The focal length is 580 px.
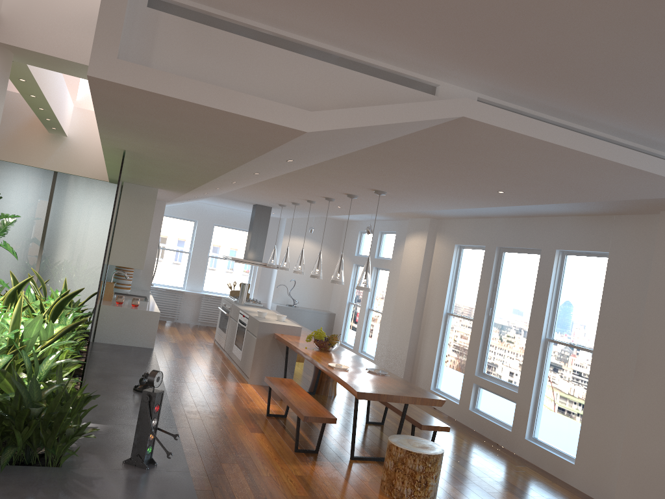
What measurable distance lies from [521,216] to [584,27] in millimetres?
5183

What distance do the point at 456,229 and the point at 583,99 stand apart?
18.8ft

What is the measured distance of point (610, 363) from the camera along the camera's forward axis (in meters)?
5.49

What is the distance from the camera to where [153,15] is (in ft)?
7.68

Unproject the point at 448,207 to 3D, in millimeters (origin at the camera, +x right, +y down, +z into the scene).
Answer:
(1203, -435, 5978)

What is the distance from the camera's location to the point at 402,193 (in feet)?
18.1

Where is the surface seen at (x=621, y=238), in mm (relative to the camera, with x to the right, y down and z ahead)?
(2821, -111, 5615)

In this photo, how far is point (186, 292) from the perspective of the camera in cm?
1182

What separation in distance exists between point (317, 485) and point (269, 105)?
3269 millimetres

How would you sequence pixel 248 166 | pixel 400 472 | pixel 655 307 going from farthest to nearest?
pixel 655 307 → pixel 400 472 → pixel 248 166

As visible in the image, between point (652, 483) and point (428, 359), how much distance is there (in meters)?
3.94

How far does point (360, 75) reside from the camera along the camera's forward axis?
267 cm

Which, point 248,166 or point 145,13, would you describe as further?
point 248,166

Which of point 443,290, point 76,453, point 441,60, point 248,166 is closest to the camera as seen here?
point 441,60

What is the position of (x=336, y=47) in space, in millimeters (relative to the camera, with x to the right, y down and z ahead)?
(19, -917, 2619)

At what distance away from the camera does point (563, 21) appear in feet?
6.61

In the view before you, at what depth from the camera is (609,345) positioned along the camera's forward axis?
5535 millimetres

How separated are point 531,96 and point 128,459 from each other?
2.99 m

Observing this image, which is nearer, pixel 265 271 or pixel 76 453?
pixel 76 453

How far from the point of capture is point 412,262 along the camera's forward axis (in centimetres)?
920

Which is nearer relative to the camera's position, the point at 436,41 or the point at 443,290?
the point at 436,41

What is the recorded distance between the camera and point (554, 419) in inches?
241

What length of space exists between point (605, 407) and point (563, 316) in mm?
1155
